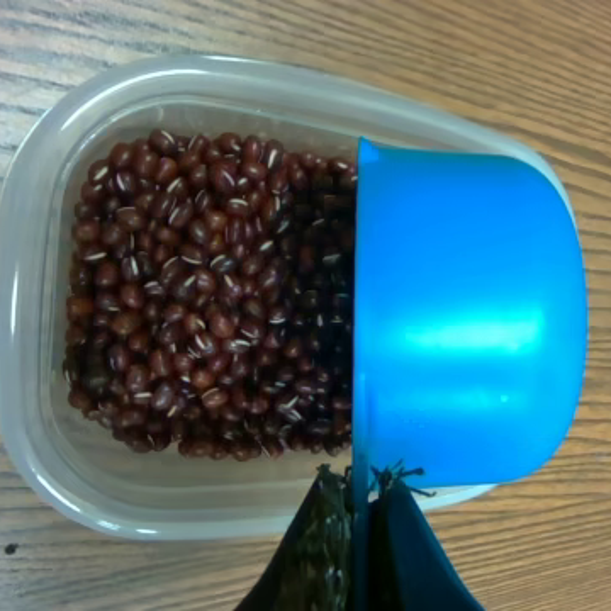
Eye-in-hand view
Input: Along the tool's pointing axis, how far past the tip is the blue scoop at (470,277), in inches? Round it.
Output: 1 inch
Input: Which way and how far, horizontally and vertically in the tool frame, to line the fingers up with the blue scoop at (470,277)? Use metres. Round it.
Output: right: 0.02 metres, up: 0.03 metres
